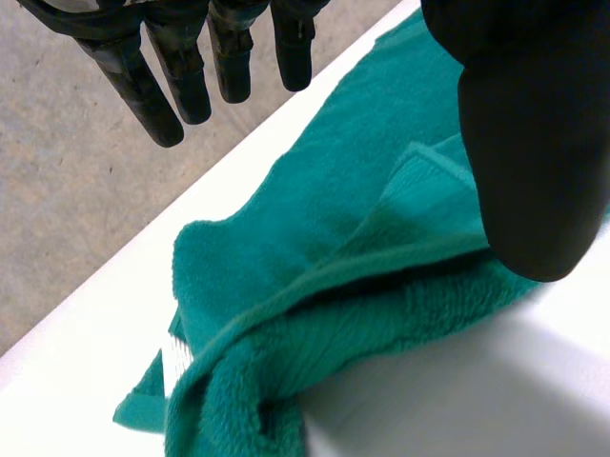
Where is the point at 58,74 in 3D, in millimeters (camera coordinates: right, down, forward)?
(-345, -219, 516)

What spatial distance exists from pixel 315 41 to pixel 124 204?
0.440 meters

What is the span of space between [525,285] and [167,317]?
1.063 feet

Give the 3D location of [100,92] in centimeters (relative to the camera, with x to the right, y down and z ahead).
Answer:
(-30.1, -20.4, 54.4)

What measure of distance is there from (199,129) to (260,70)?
0.148 meters

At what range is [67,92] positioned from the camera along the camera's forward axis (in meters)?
0.526

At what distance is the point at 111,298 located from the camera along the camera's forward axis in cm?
47.9

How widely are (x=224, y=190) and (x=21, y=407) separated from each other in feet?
1.114

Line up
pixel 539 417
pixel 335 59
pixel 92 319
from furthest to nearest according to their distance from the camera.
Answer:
pixel 335 59 → pixel 92 319 → pixel 539 417

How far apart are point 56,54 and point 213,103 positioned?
22.0cm

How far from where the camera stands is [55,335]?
0.493m

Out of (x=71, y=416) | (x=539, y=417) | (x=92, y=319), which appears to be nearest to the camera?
(x=539, y=417)

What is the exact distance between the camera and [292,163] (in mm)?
382

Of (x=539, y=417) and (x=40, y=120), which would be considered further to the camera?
(x=40, y=120)

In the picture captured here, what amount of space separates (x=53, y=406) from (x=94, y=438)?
96 millimetres

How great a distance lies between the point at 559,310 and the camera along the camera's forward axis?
0.534 ft

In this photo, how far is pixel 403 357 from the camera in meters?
0.182

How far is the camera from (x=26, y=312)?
0.570m

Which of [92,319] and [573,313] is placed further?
[92,319]

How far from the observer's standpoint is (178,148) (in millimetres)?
613

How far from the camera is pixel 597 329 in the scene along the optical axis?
151 millimetres

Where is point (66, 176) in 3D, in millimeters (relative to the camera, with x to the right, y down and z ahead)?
(-356, -82, 551)

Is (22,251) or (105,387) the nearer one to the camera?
(105,387)
